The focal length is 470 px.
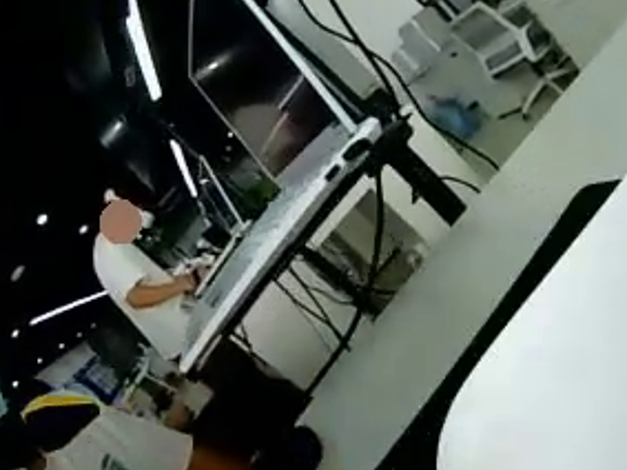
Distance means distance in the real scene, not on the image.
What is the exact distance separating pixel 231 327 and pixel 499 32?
9.789 ft

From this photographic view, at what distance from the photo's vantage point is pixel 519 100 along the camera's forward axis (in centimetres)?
299.4

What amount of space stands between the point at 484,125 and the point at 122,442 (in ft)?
11.72

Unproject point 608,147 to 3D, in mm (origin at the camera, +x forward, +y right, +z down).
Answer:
(306, 222, -74)

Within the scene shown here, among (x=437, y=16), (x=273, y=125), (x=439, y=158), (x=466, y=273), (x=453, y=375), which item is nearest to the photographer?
(x=453, y=375)

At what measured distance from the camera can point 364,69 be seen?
4.02 m

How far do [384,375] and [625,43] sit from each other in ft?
1.61

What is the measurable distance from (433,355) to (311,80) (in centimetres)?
24.3

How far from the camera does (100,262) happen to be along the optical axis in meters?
2.01

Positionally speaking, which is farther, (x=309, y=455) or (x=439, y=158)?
(x=439, y=158)

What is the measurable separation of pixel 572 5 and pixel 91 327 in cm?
575.3

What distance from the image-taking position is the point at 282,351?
1.71m

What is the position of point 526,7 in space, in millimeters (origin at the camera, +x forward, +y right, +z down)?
(2532, 1260, -1509)

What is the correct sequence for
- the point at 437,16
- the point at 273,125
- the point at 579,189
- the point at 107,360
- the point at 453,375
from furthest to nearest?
the point at 107,360, the point at 437,16, the point at 273,125, the point at 579,189, the point at 453,375

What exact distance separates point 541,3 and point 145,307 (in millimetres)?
2637

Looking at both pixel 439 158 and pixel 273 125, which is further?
pixel 439 158

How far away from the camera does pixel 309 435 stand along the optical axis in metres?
0.34

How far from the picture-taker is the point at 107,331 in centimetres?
530.1

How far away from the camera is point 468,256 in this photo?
374 mm

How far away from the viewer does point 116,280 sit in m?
1.97

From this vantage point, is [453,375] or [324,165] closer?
[453,375]

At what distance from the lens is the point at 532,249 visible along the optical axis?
292mm

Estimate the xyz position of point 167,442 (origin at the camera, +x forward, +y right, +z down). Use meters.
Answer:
(0.717, -0.266, 0.336)
